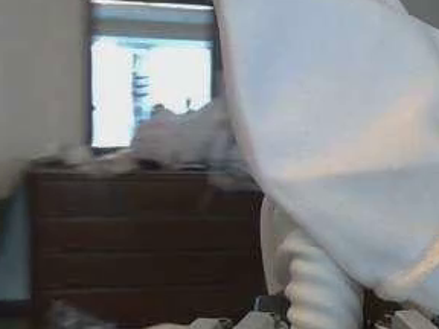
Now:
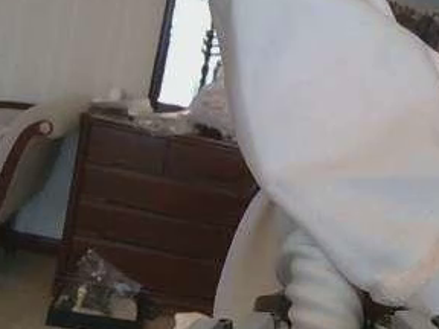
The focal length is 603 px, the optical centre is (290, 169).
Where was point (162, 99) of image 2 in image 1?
[97, 144]
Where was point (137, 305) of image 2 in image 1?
out of view
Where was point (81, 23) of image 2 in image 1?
[6, 87]
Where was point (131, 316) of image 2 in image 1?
out of view
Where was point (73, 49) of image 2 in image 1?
[4, 113]
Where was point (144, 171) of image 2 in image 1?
[95, 214]
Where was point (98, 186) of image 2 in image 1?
[53, 238]
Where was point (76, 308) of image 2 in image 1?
out of view
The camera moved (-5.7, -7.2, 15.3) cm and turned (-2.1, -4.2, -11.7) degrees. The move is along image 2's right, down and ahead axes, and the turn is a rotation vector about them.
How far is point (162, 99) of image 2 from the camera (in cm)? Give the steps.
Match in image 1: (97, 144)
Lens distortion: small
With the camera's turn undone = (97, 144) rotated by (2.1, 4.2, 11.7) degrees = (155, 89)
Disparity in y = 89 - 99 = -10 px
Pixels from centre = 89 - 169 = -80 px
Depth = (focal length * move down - pixels from centre * move ahead) / disparity = (603 * (-7.2) - (-80) * 15.3) / (-10) = (-4341.6 - (-1224)) / (-10) = -3117.6 / (-10) = 311.8 cm
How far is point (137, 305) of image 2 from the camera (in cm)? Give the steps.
Match in image 1: out of view, so can't triangulate
Depth by eye: about 277.6 cm
